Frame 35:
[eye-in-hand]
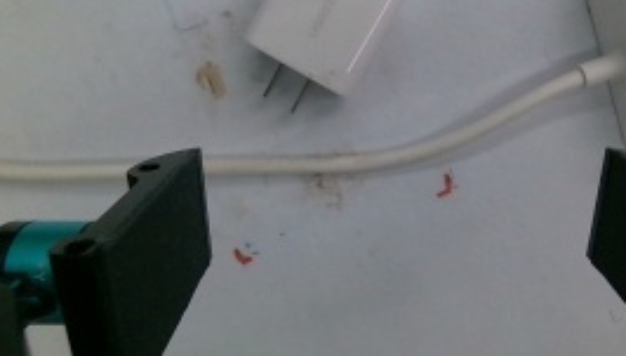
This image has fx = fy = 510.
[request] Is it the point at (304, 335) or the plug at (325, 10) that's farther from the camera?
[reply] The point at (304, 335)
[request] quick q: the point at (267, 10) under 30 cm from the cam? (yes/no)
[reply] Yes
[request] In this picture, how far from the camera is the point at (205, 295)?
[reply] Approximately 24 cm
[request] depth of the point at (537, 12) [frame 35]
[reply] Approximately 21 cm
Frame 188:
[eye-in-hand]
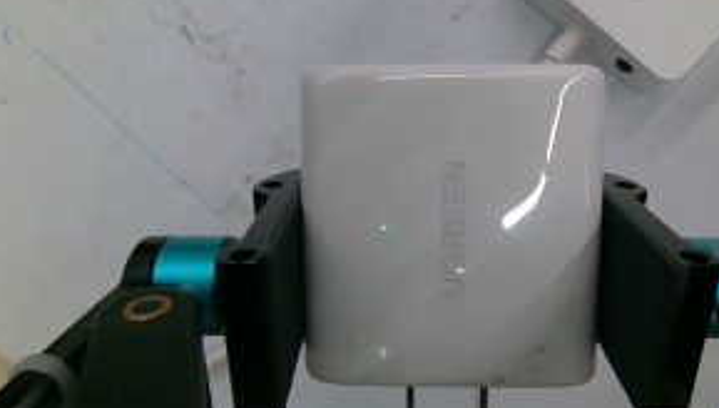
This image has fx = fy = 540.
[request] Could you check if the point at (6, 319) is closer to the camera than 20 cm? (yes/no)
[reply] No
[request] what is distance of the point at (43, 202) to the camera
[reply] Approximately 28 cm
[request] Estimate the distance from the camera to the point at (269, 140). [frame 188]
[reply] Approximately 26 cm
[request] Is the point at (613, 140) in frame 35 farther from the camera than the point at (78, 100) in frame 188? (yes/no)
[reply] No
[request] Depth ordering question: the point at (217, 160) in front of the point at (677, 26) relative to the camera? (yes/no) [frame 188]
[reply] No
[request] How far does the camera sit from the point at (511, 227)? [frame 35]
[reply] Approximately 23 cm
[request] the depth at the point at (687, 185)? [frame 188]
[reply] Approximately 23 cm
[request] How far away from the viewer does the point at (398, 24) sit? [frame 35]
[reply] Approximately 22 cm
